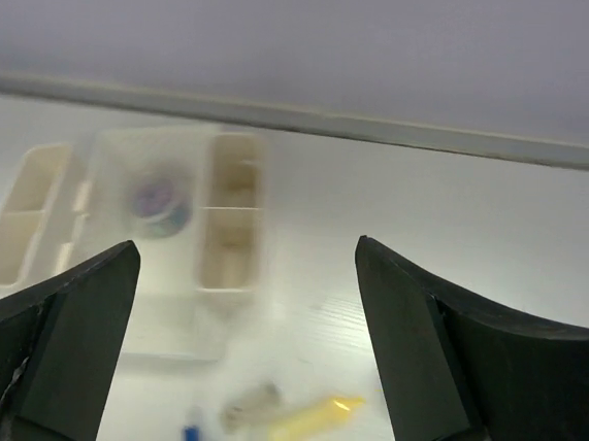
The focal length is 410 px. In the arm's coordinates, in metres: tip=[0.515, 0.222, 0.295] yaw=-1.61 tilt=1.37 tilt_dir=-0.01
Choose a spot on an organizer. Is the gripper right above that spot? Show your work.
Organizer: pixel (177, 191)
Where the gripper would land: (294, 350)
Offset right in the picture: about -0.108 m
Offset up in the picture: about 0.150 m
Picture right, in the arm's axes = (cos(yaw), sin(yaw)) = (cos(-1.61), sin(-1.61)) = (-0.039, -0.999)
Picture up, in the arm's axes = (-sin(yaw), cos(yaw)) = (0.999, -0.039)
Move = offset right * picture right + offset up * picture up = -0.108 * (-0.039, -0.999) + 0.150 * (0.999, -0.039) = (0.154, 0.102) m
Target = tip + move = (0.515, 0.222) + (0.154, 0.102) = (0.669, 0.324) m
Length of the move = sqrt(0.154^2 + 0.102^2) = 0.185 m
Lined up (within 0.02 m)? 0.185 >= 0.02, so no
